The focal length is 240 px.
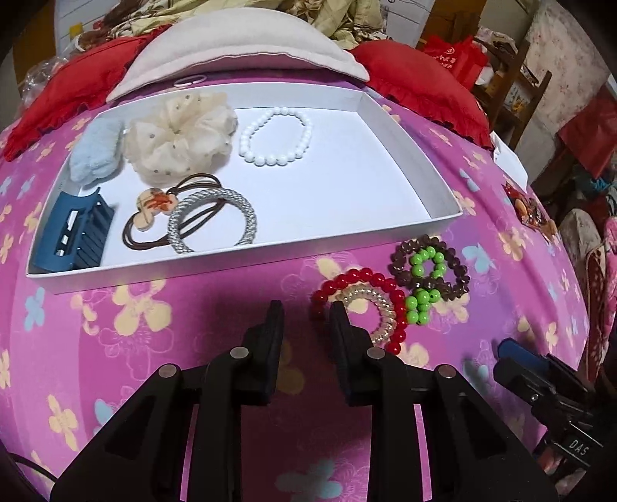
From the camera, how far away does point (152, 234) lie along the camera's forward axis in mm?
138

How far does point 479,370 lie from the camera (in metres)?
0.13

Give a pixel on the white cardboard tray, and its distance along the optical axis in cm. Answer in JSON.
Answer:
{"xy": [405, 146], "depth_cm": 21.4}

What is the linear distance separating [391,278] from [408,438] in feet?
0.38

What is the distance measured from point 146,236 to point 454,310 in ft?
0.76

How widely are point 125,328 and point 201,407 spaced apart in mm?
97

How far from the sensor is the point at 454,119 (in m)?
0.34

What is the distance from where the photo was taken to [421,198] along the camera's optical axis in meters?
0.21

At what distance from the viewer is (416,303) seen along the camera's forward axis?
0.14m

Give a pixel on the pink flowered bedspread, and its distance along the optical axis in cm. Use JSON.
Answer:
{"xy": [216, 320], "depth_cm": 12.4}

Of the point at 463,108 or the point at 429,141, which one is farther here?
the point at 463,108

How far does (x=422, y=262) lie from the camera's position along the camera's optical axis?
171mm

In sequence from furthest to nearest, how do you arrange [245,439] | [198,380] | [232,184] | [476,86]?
[476,86]
[232,184]
[245,439]
[198,380]

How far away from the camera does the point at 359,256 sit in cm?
16.3

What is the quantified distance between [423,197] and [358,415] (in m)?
0.19

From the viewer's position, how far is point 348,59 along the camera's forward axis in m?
0.30

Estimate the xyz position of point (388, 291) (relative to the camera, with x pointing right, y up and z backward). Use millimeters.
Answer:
(54, -25, -146)

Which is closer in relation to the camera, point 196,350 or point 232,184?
point 196,350

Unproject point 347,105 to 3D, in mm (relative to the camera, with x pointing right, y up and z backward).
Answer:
(55, 192, -265)
